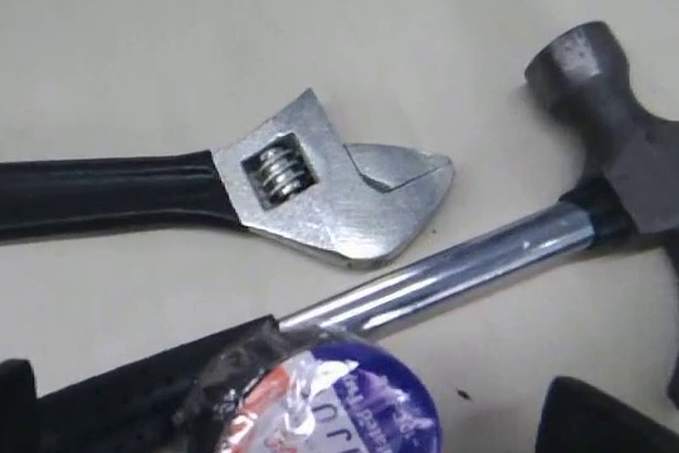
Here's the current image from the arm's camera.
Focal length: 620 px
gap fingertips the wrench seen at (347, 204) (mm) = 71
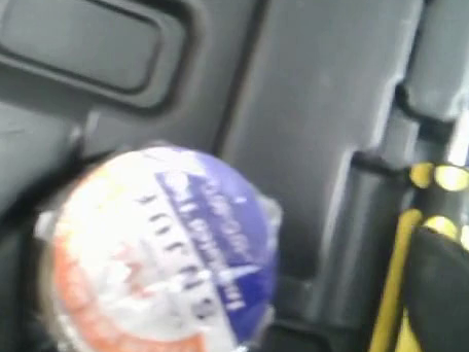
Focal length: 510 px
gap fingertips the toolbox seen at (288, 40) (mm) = 63
